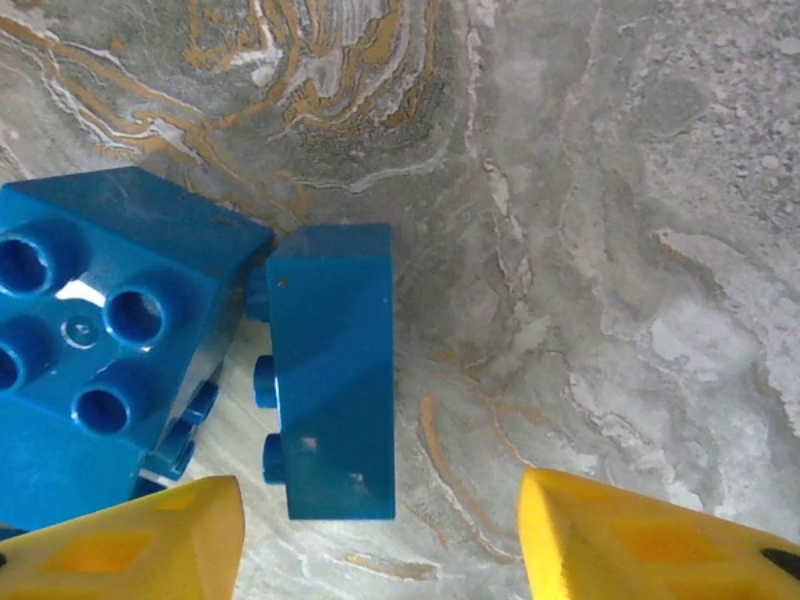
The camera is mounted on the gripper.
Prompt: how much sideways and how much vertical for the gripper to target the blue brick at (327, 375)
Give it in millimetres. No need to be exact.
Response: left: 9; up: 26

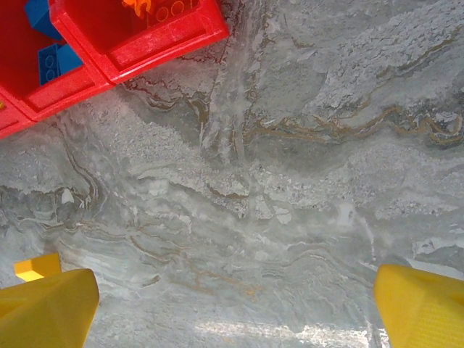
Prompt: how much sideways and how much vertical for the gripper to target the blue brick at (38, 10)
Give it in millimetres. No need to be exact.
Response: left: 211; up: 103

